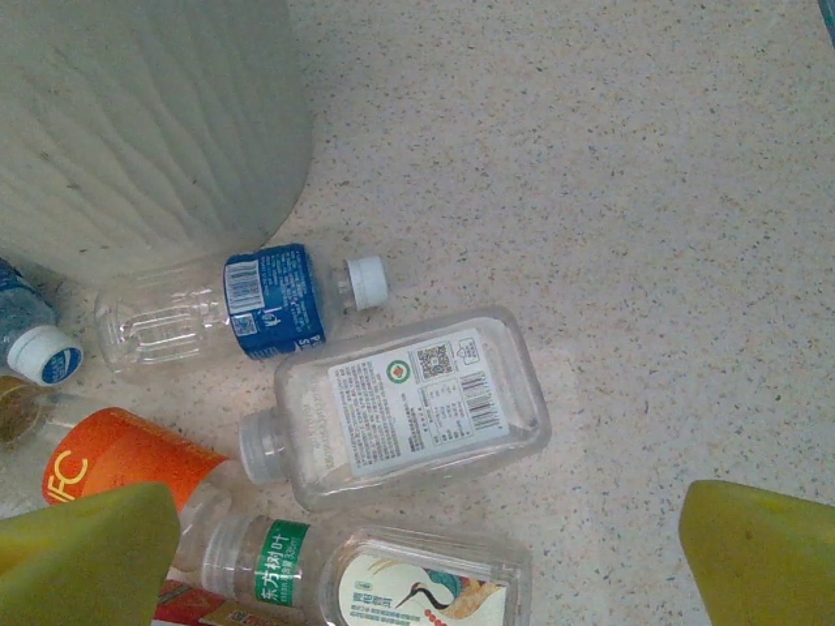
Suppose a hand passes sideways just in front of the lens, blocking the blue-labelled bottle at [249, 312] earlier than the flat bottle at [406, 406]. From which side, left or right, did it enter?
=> left
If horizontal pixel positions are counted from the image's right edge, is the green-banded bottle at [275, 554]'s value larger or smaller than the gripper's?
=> larger
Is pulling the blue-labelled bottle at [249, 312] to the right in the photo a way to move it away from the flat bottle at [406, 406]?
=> no
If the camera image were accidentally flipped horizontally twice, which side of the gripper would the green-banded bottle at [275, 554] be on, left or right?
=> left
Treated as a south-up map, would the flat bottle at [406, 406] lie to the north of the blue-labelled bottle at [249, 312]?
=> yes
